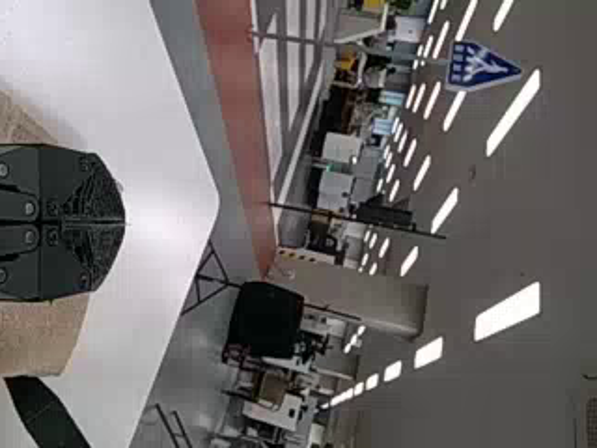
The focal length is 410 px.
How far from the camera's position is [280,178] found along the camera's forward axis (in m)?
5.85

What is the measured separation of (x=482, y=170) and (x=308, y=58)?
283.3 cm

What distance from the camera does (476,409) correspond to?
4271 mm

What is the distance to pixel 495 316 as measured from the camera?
4374 millimetres

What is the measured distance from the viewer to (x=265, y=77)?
12.815 feet

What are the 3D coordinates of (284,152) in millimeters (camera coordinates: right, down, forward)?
(-206, -1008, 5676)

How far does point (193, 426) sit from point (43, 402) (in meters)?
4.33

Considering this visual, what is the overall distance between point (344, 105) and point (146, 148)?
27.816 ft

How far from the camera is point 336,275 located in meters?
6.87

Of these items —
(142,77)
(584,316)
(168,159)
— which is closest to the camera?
(142,77)

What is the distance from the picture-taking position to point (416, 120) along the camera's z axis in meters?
9.50

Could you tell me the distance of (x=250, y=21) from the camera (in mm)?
3128

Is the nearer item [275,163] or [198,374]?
[198,374]

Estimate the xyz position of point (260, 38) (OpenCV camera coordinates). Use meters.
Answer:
(-0.331, -1.594, 3.434)

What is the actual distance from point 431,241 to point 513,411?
3.63 m

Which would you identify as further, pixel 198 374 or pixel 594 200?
pixel 198 374

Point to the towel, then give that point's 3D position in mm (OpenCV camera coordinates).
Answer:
(12, 340), at (-197, 81, 259)

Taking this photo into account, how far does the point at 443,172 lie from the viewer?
7.20 m
